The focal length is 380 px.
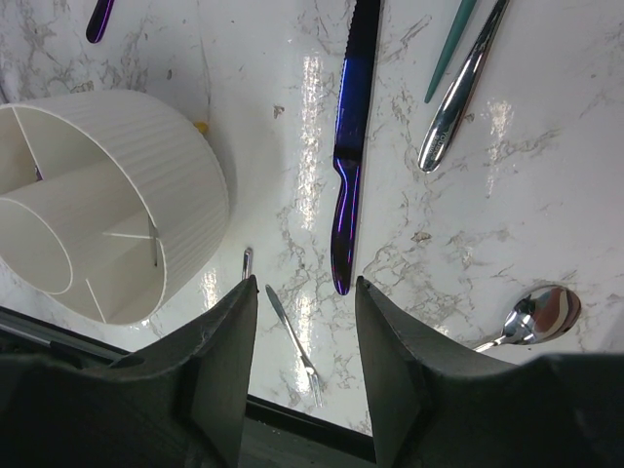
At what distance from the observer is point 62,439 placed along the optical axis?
39 mm

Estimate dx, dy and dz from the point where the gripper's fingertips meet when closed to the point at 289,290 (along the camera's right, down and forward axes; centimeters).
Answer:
(-1.6, 2.6, 17.2)

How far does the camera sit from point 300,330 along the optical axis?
0.34 m

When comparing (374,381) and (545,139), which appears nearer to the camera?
(374,381)

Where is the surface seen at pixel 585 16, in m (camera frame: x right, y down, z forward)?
(0.131, -0.104, 0.180)

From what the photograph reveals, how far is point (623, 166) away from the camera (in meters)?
0.20

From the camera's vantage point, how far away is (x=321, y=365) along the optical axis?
35.1cm

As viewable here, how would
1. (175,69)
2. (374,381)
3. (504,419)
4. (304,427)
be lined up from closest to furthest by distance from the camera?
(504,419) → (374,381) → (175,69) → (304,427)

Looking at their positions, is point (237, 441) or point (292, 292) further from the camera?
point (292, 292)

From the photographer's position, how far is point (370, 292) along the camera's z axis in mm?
126

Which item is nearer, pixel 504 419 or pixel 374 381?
pixel 504 419

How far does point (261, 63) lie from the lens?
242 mm

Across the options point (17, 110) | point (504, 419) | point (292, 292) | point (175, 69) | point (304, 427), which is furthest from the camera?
point (304, 427)

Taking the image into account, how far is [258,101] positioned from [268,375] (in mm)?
265

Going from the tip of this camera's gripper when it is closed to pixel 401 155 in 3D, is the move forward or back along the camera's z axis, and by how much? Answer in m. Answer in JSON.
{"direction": "forward", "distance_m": 0.090}

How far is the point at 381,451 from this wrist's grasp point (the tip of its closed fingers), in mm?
65

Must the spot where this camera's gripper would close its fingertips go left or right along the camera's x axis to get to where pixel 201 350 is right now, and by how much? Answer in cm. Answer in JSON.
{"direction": "left", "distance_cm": 2.1}

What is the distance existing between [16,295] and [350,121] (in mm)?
496

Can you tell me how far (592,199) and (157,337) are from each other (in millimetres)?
411

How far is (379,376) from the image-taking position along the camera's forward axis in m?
0.10

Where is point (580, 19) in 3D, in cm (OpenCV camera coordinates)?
(12.9, -10.3, 18.1)

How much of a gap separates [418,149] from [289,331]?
0.20m

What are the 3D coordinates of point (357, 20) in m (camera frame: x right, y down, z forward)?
(0.026, -0.118, 0.209)

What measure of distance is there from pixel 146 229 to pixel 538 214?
9.08 inches

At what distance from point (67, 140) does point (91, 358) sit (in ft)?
1.22

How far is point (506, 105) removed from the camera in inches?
8.14

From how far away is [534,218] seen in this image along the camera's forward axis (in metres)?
0.23
